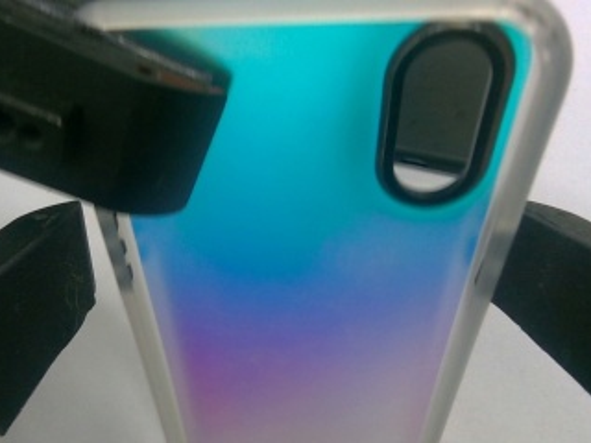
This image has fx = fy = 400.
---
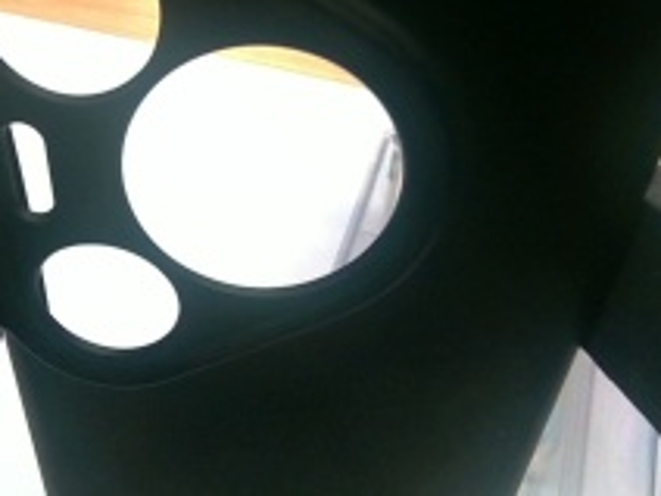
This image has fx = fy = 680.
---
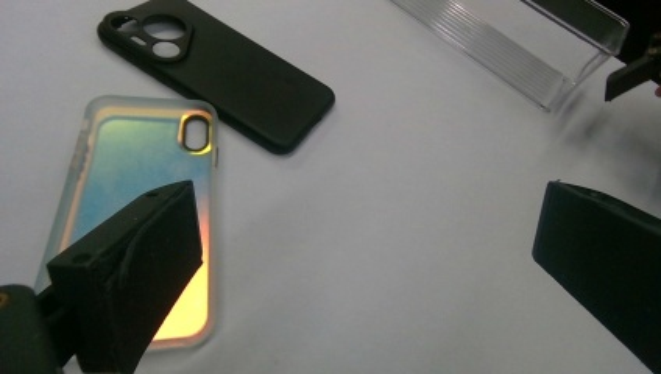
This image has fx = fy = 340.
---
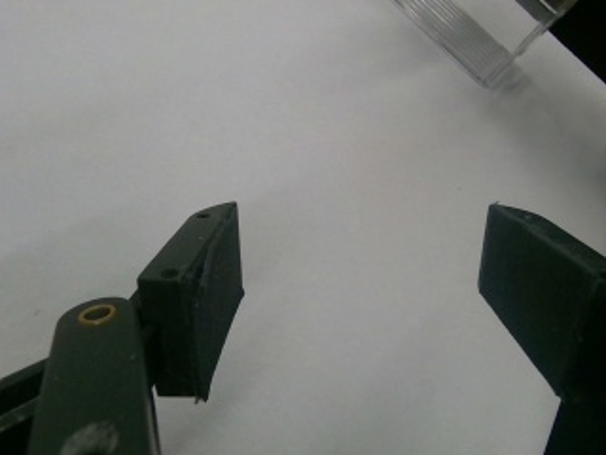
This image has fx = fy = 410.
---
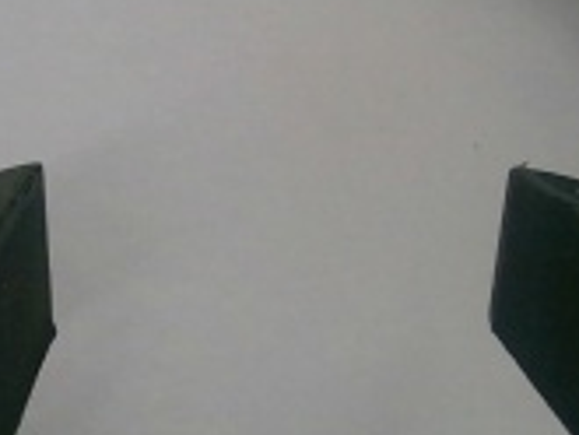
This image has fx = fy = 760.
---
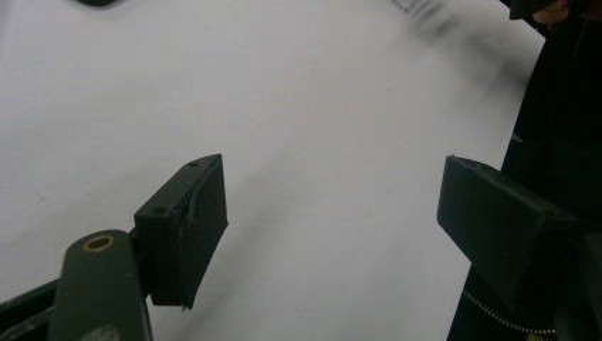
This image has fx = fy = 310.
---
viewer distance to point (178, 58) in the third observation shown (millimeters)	233
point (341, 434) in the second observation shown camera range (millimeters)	93
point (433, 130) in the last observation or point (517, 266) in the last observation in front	point (517, 266) in the last observation
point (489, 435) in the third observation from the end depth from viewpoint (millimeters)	183
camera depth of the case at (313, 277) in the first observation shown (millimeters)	80
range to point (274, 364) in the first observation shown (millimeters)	94
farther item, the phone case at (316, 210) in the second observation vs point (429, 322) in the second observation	phone case at (316, 210) in the second observation
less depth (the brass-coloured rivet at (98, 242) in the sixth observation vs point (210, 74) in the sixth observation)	brass-coloured rivet at (98, 242) in the sixth observation
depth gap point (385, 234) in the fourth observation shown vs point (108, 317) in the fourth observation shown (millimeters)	147
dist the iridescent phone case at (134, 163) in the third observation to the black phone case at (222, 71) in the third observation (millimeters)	90
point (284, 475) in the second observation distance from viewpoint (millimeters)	97
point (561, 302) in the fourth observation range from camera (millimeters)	77
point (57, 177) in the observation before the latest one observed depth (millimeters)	177
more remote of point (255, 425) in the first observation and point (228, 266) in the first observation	point (255, 425) in the first observation
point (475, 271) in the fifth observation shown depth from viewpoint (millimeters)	240
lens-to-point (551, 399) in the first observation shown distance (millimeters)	170
